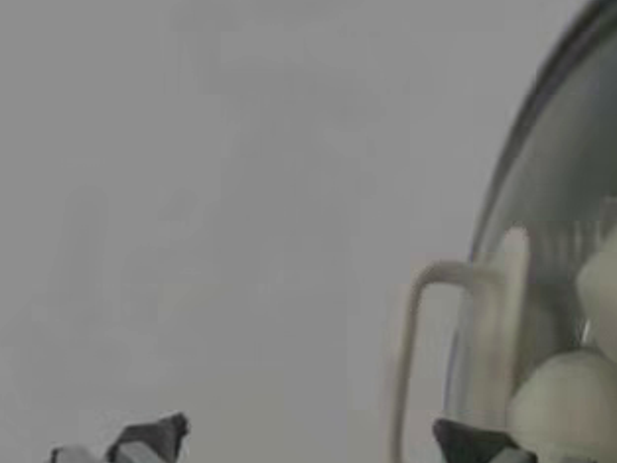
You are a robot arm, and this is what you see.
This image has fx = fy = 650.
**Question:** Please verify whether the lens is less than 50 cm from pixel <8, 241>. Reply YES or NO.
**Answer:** NO.

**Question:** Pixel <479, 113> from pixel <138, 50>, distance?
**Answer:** About 32.6 cm.

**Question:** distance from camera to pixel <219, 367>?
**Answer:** About 56.3 cm.

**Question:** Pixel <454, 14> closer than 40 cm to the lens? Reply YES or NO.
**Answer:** NO.

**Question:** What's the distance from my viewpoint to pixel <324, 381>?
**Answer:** About 55.7 cm.

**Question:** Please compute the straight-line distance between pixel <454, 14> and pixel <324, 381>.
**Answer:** About 36.3 cm.

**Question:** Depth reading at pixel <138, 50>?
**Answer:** About 62.7 cm.

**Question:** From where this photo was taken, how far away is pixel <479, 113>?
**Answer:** About 61.3 cm.

